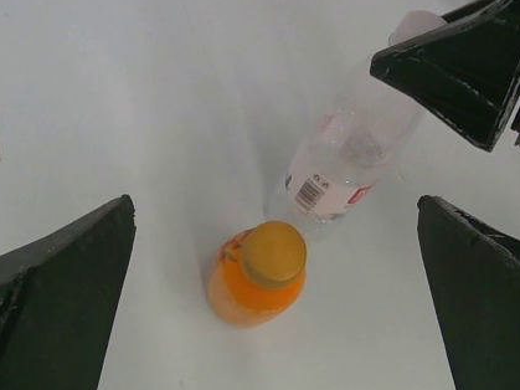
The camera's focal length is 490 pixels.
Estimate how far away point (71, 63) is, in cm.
46.4
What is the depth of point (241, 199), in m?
0.44
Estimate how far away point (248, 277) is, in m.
0.30
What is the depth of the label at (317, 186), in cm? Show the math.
Actual size ≈ 5.5 cm
Opposite edges: (289, 168), (348, 207)
Size in pixels = √((348 - 289)² + (207 - 168)²) = 71 px
Distance = focal length × actual size / size in pixels = 490 × 5.5 / 71 = 38.0 cm
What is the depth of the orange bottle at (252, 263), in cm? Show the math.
Actual size ≈ 5.8 cm
Opposite edges: (238, 235), (277, 313)
Size in pixels = √((277 - 238)² + (313 - 235)²) = 87 px
Distance = focal length × actual size / size in pixels = 490 × 5.8 / 87 = 32.7 cm
